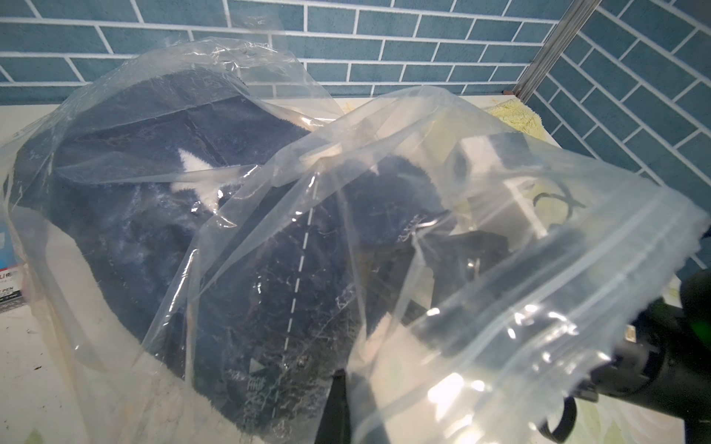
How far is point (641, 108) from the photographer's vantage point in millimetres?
470

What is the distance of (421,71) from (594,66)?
1.170 feet

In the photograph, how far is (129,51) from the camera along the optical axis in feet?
1.226

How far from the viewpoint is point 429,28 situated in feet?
1.547

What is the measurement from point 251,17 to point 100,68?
24.1 centimetres

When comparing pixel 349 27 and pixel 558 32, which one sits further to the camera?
pixel 558 32

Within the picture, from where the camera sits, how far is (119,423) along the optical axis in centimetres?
22.2

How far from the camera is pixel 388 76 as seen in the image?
525 millimetres

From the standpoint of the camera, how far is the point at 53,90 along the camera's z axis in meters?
0.382

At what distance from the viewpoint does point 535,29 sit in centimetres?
53.5

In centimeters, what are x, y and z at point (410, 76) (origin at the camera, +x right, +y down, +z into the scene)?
(13.3, -31.8, 53.7)

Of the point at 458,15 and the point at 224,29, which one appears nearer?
the point at 224,29

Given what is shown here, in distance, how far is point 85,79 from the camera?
38.4 cm

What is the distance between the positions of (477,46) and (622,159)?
14.45 inches

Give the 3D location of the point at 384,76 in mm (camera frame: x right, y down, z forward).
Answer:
(73, -307, 521)

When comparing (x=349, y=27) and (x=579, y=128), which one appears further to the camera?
(x=579, y=128)

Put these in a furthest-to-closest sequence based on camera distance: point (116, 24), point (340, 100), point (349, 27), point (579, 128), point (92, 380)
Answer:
point (579, 128) → point (340, 100) → point (349, 27) → point (116, 24) → point (92, 380)

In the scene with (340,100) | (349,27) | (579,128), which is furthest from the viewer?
(579,128)

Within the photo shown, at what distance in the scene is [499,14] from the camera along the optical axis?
48.9cm

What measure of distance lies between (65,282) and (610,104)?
0.924 meters

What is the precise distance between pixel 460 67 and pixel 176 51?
55.1cm

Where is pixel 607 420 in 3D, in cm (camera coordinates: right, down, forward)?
(31.0, 21.0, 29.6)

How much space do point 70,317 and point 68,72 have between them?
354 millimetres
